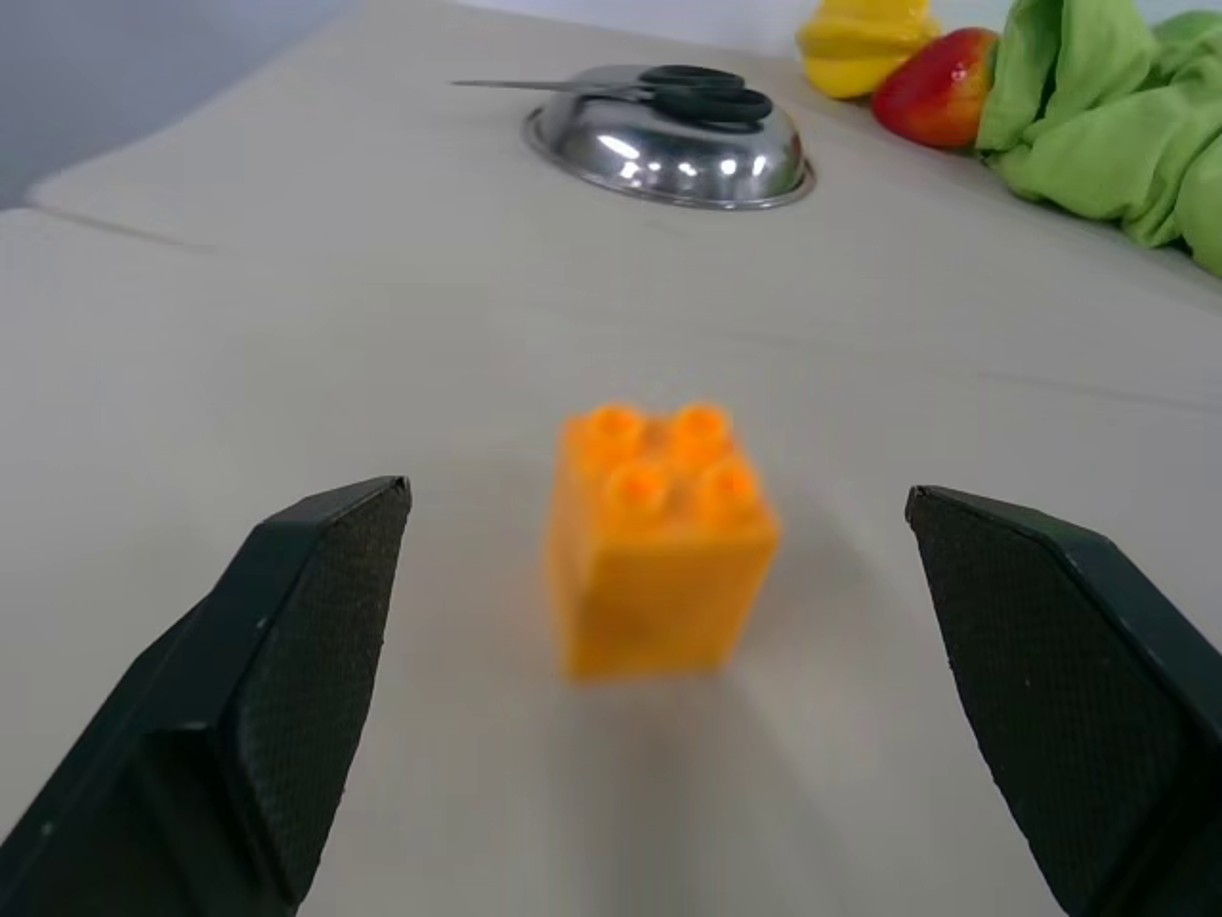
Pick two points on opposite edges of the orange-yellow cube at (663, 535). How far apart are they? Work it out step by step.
Actual size ≈ 5.0 cm
Endpoints: (663, 415), (663, 673)
Size in the image = 673 - 415 = 258 px
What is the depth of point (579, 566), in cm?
13.3
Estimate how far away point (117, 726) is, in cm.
5.6
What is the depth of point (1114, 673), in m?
0.065
